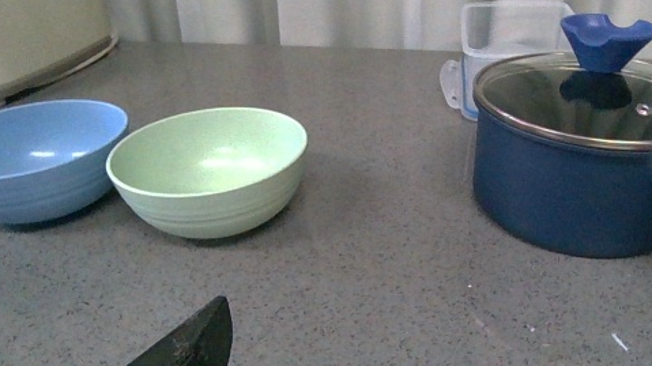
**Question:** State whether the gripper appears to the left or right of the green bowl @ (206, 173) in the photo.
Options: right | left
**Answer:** right

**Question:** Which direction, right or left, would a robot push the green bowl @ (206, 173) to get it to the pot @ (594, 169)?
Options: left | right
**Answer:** right

